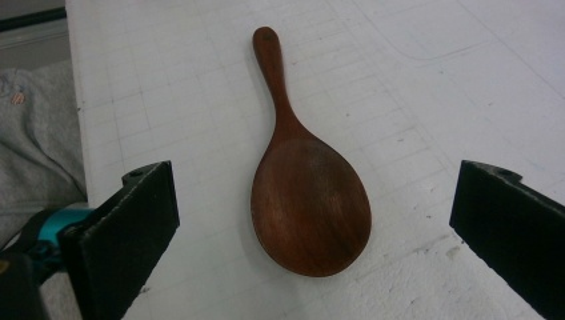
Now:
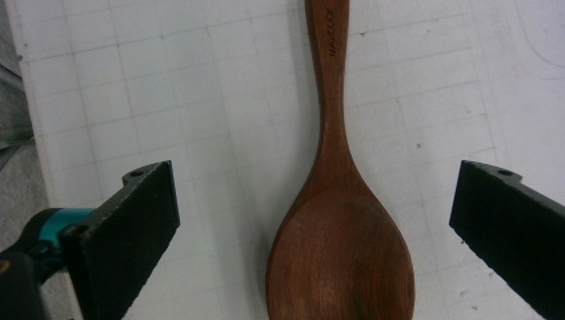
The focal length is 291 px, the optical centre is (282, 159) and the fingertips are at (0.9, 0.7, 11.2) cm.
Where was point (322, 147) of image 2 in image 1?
[277, 117]
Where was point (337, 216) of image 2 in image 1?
[296, 158]
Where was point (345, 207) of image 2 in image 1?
[300, 150]
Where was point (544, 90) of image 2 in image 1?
[419, 72]
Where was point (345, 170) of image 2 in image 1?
[295, 125]
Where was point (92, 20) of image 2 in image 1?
[126, 83]
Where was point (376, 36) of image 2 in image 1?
[303, 63]
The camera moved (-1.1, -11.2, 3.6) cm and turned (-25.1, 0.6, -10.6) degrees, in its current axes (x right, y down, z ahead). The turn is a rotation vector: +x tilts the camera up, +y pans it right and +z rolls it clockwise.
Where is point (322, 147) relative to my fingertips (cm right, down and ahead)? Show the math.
Match in image 1: (277, 117)
Lens distortion: small
Without the rotation = (277, 117) rotated by (25.1, -0.6, 10.6) degrees = (295, -32)
Disparity in y = -32 - 147 = -179 px
Pixels from centre = -32 - 159 = -191 px
Depth = (focal length · move down - pixels from centre · move ahead) / disparity = (291 · (-11.2) - (-191) · 3.6) / (-179) = (-3259.2 - (-687.6)) / (-179) = -2571.6 / (-179) = 14.4 cm
Right of the camera = (x - centre x) · depth / focal length = (322 - 282) · 14.4 / 291 = 2.0 cm
Down from the camera = (y - centre y) · depth / focal length = (147 - 159) · 14.4 / 291 = -0.6 cm
From the fingertips = (right, down, depth) - fingertips = (2.0, -0.6, 14.4) - (0.9, 0.7, 11.2) = (1.1, -1.3, 3.2) cm
Is that point where the fingertips would close? no
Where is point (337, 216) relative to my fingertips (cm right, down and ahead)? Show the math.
Match in image 1: (296, 158)
Lens distortion: small
Without the rotation = (296, 158) rotated by (25.1, -0.6, 10.6) degrees = (307, 25)
Disparity in y = 25 - 216 = -191 px
Pixels from centre = 25 - 159 = -134 px
Depth = (focal length · move down - pixels from centre · move ahead) / disparity = (291 · (-11.2) - (-134) · 3.6) / (-191) = (-3259.2 - (-482.4)) / (-191) = -2776.8 / (-191) = 14.5 cm
Right of the camera = (x - centre x) · depth / focal length = (337 - 282) · 14.5 / 291 = 2.7 cm
Down from the camera = (y - centre y) · depth / focal length = (216 - 159) · 14.5 / 291 = 2.8 cm
From the fingertips = (right, down, depth) - fingertips = (2.7, 2.8, 14.5) - (0.9, 0.7, 11.2) = (1.8, 2.1, 3.3) cm
Is that point where the fingertips would close? no
